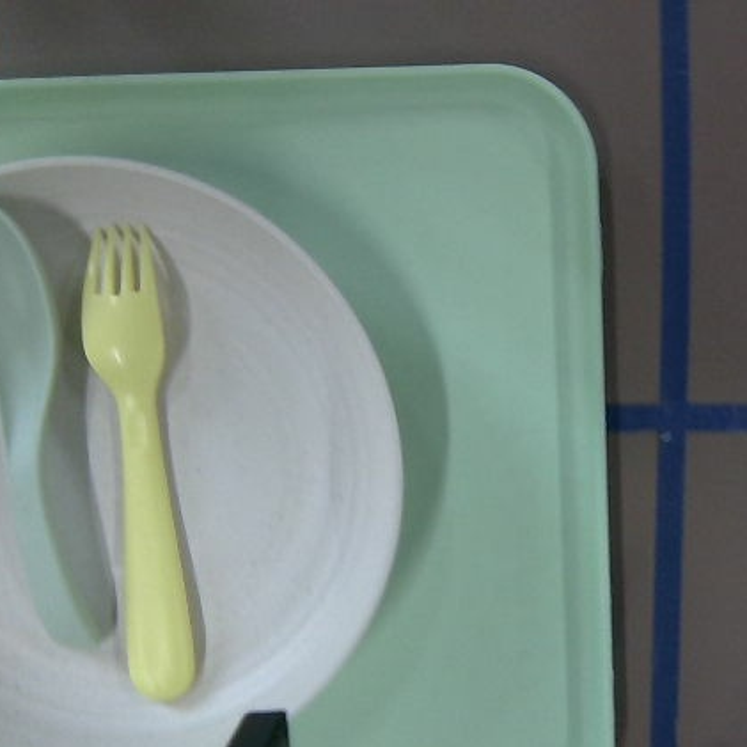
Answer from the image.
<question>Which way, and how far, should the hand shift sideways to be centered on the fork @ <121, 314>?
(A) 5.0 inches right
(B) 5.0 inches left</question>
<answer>B</answer>
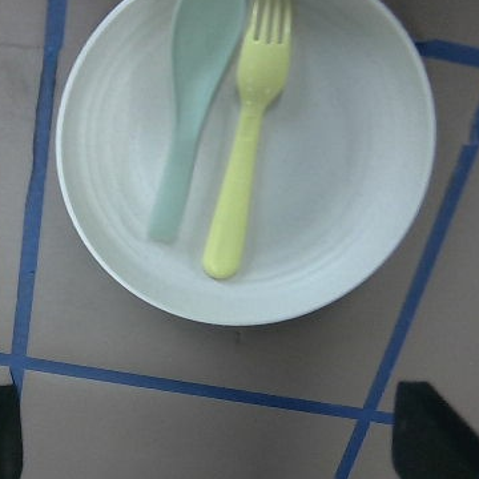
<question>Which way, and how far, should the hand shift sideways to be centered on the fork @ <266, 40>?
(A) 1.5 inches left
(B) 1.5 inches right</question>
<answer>B</answer>
